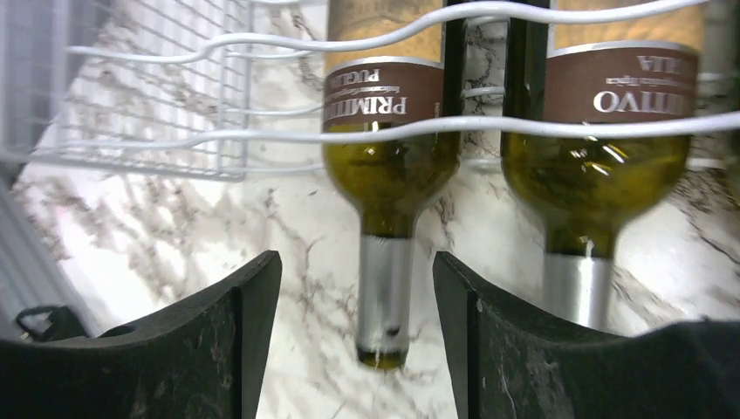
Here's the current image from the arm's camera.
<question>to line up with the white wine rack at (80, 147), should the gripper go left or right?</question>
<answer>left</answer>
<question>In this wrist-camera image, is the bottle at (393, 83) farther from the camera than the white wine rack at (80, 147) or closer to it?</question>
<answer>closer</answer>
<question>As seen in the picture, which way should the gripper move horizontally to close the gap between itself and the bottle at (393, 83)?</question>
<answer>right</answer>
